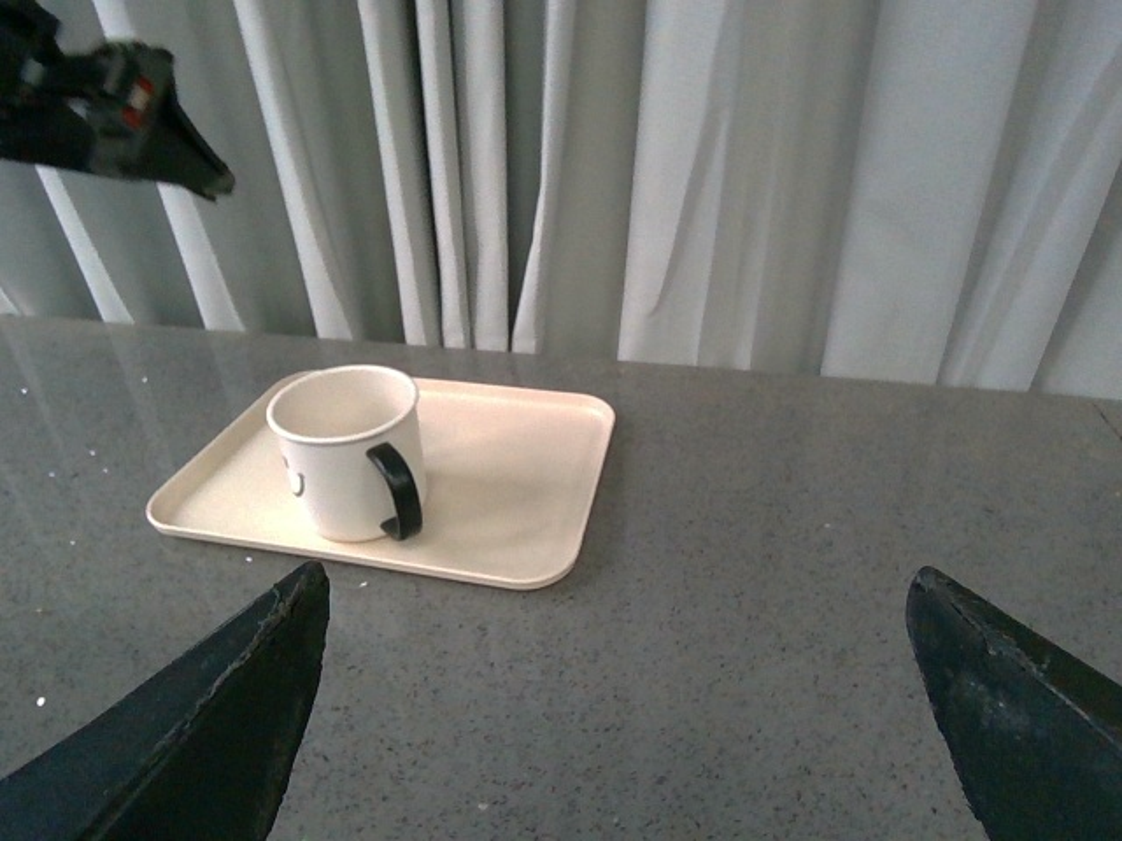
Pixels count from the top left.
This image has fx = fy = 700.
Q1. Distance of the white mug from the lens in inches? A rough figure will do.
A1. The white mug sits 16 inches from the camera.

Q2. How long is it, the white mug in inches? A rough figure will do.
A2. In the real world, the longest dimension of the white mug is about 5 inches.

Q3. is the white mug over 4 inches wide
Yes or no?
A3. no

